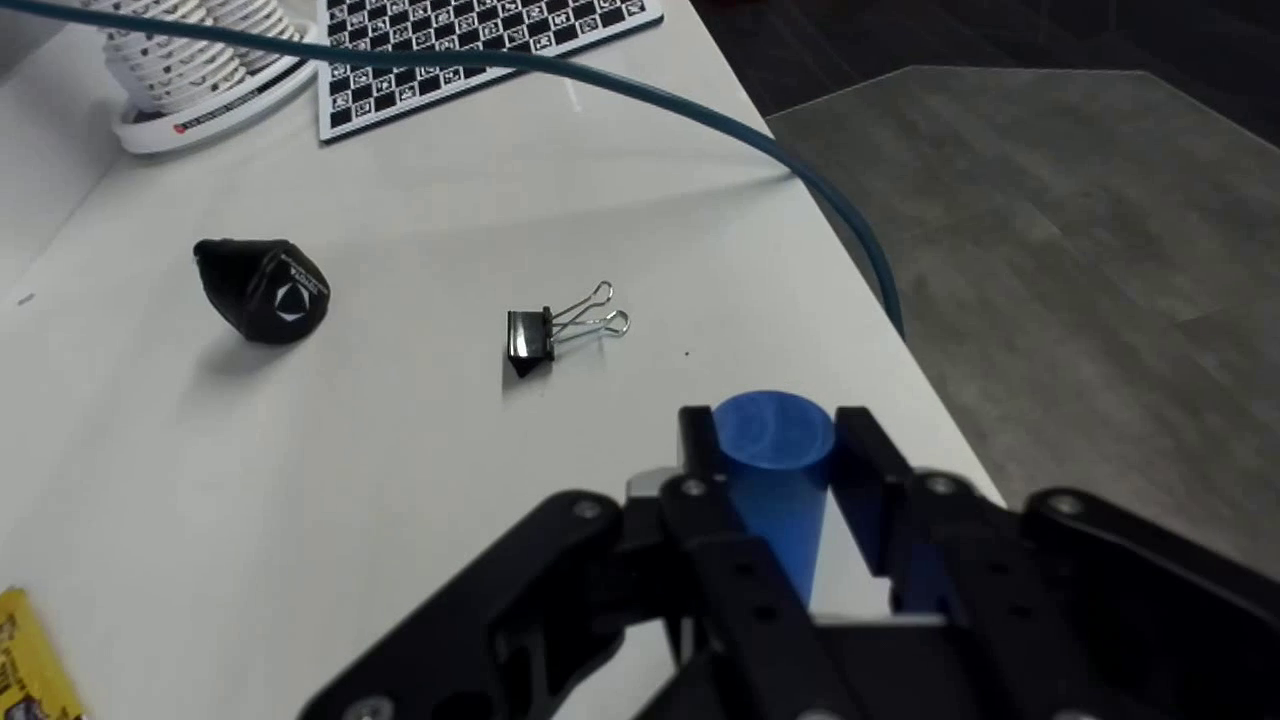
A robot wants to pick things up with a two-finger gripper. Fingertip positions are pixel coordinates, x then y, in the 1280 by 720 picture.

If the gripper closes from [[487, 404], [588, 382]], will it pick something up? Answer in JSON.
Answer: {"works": false, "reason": "misses"}

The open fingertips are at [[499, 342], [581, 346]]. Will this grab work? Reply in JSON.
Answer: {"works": true}

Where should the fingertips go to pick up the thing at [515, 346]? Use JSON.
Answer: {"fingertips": [[486, 409], [579, 289]]}

